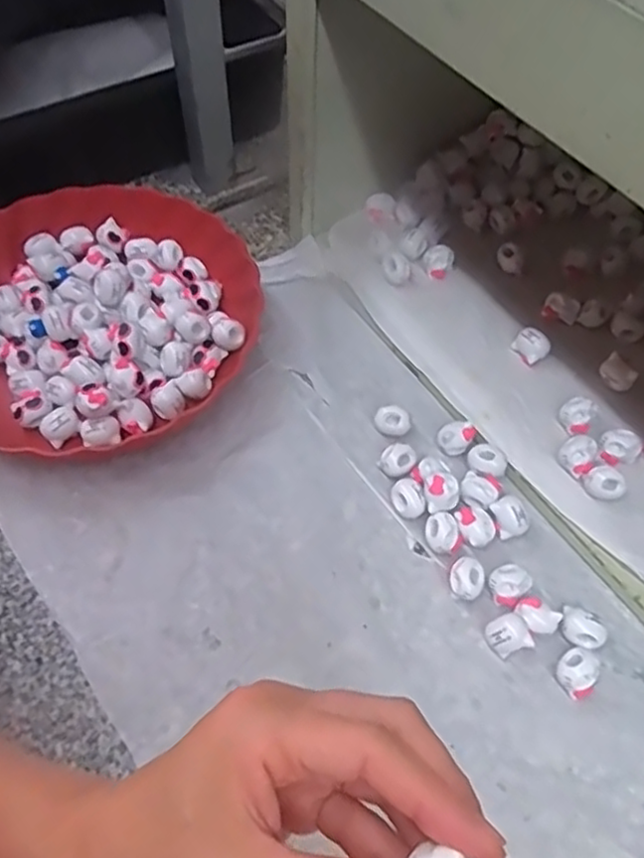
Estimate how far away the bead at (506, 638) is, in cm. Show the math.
Edges: (498, 617), (516, 652)
Real size ~ 2.3 cm
Size in the image = sqrt((516 - 498)**2 + (652 - 617)**2) = 39 px
Focal length ~ 670 px
Depth = focal length * real size / size in the image = 670 * 2.3 / 39 = 39.5 cm
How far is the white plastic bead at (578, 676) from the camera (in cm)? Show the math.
Edges: (578, 647), (578, 699)
Real size ~ 3.0 cm
Size in the image = 699 - 647 = 52 px
Depth = focal length * real size / size in the image = 670 * 3.0 / 52 = 38.7 cm
